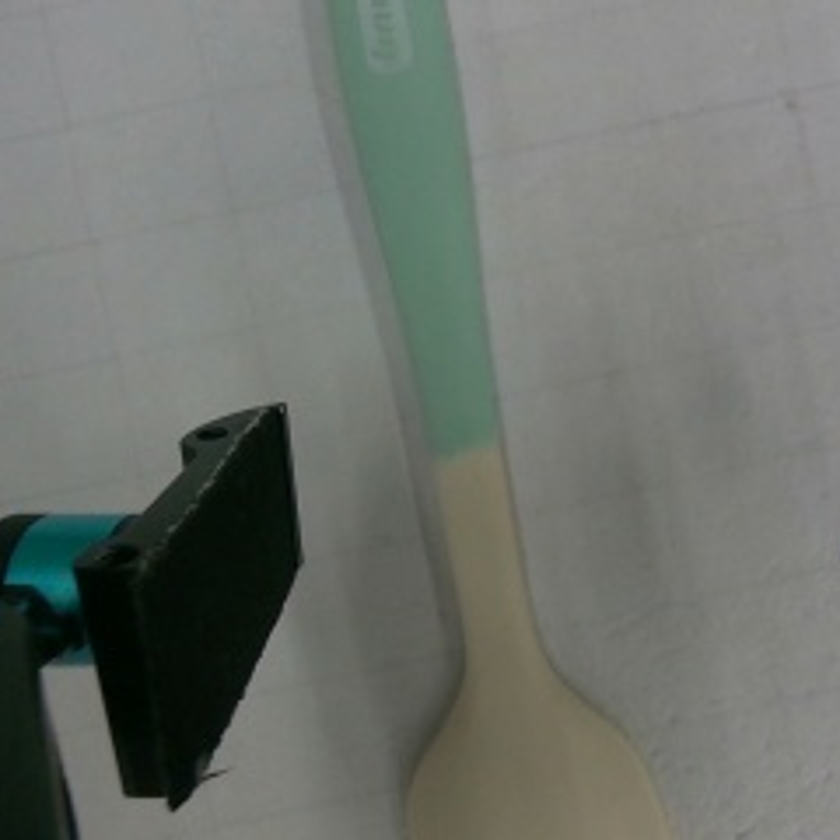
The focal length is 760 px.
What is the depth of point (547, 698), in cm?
12.4
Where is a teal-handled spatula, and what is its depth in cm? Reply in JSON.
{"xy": [533, 775], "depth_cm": 12.4}
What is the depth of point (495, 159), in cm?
12.5
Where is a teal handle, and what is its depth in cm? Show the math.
Position in the image: (393, 40)
Edges: (375, 231), (475, 214)
Apparent size = √((475 − 375)² + (231 − 214)²) = 101 px
Real size ≈ 1.7 cm
Distance = focal length × real size ÷ apparent size = 760 × 1.7 ÷ 101 = 12.8 cm
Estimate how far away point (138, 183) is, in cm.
12.5
